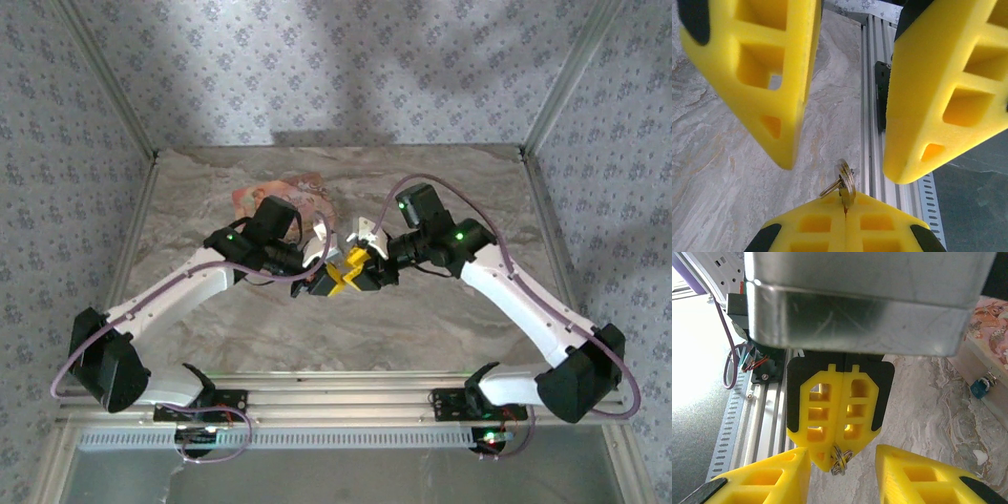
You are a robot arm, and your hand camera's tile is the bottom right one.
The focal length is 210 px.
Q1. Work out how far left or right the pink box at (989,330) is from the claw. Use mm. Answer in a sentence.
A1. Seen from the wrist camera, the pink box at (989,330) is offset from the fingertips by 231 millimeters to the right.

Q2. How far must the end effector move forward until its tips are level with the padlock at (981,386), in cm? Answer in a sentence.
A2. The approach depth from the fingertips to the padlock at (981,386) is about 21 centimeters.

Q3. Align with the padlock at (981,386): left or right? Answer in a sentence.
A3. To bring the tool in line with the padlock at (981,386), nudge it right.

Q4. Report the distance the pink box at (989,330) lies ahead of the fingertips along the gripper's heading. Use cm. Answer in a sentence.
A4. Along the gripper's pointing direction, the pink box at (989,330) lies ahead of the fingertips by 25 centimeters.

